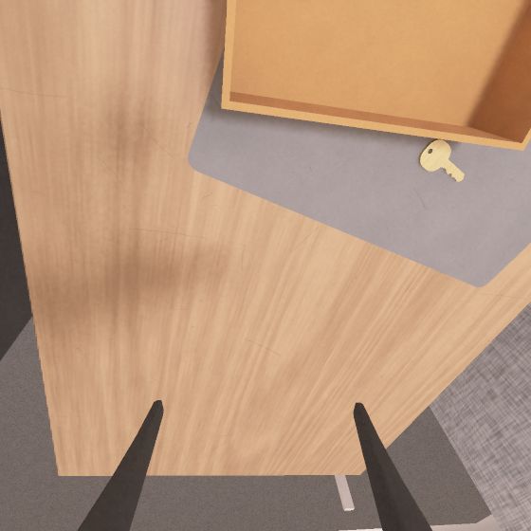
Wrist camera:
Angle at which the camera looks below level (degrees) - 55°
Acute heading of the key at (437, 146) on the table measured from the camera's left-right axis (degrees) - 34°
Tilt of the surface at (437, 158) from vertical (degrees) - 90°
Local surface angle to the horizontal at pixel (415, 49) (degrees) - 0°
